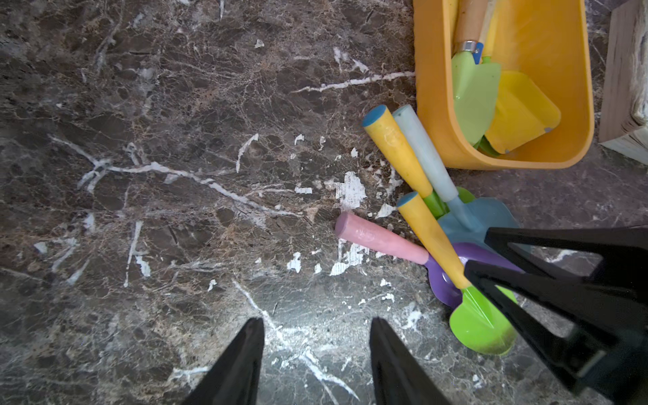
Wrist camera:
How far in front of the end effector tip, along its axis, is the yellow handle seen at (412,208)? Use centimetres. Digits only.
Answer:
13.6
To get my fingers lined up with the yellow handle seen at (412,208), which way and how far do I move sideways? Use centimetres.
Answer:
right by 9.6
